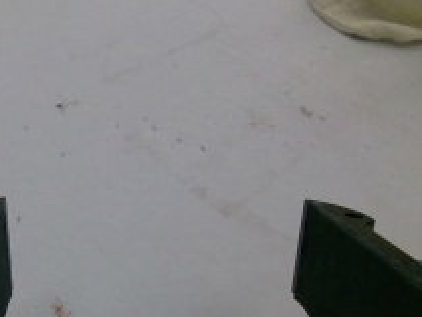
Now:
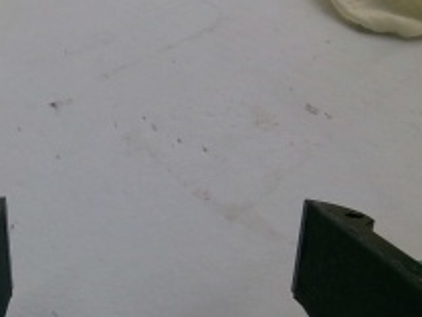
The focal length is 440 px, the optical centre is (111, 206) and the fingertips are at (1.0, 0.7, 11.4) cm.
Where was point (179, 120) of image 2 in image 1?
[179, 122]
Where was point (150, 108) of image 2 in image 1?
[151, 109]
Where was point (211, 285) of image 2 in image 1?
[205, 275]
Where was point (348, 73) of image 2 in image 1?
[342, 79]
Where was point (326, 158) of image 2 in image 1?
[319, 158]
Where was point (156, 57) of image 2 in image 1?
[158, 62]
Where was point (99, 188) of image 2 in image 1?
[102, 184]
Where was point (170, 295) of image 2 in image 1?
[167, 284]
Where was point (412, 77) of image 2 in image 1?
[404, 82]
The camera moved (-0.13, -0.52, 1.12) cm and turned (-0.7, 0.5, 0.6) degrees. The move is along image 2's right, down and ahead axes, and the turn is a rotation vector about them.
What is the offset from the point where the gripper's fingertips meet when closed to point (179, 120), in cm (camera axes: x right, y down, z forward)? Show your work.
In image 1: (179, 122)
Lens distortion: small
With the camera's turn undone = (179, 122) rotated by (0.7, -0.5, -0.6) degrees = (174, 116)
Shift in x = 174 - 179 = -5 px, too small to triangulate
Estimated depth ≈ 24.4 cm
Right of the camera = (x - centre x) × depth / focal length = (179 - 111) × 24.4 / 440 = 3.8 cm
Down from the camera = (y - centre y) × depth / focal length = (120 - 206) × 24.4 / 440 = -4.8 cm
From the fingertips = (right, down, depth) - fingertips = (3.8, -4.8, 24.4) - (1.0, 0.7, 11.4) = (2.8, -5.5, 13.0) cm
If I closed now, would that point be between the fingertips? no
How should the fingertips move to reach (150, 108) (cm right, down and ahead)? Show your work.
In image 1: (151, 109)
Lens distortion: small
With the camera's turn undone = (151, 109) rotated by (0.7, -0.5, -0.6) degrees = (146, 103)
Shift in y = 103 - 108 = -5 px, too small to triangulate
Estimated depth ≈ 25.1 cm
Right of the camera = (x - centre x) × depth / focal length = (150 - 111) × 25.1 / 440 = 2.2 cm
Down from the camera = (y - centre y) × depth / focal length = (108 - 206) × 25.1 / 440 = -5.6 cm
From the fingertips = (right, down, depth) - fingertips = (2.2, -5.6, 25.1) - (1.0, 0.7, 11.4) = (1.2, -6.3, 13.7) cm
If I closed now, would that point be between the fingertips? no
